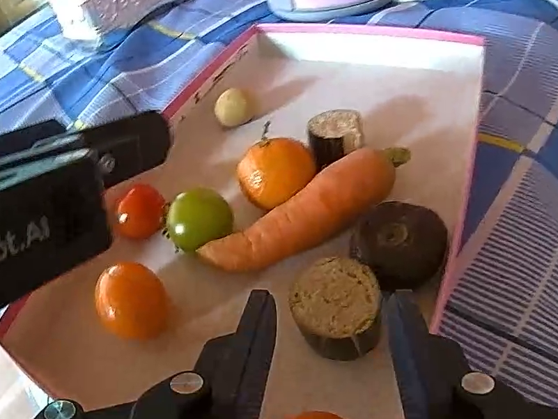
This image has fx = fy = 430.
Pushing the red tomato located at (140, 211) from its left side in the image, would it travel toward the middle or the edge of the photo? the middle
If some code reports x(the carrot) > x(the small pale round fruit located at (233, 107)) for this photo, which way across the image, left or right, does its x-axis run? right
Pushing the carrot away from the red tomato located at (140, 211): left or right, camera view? right
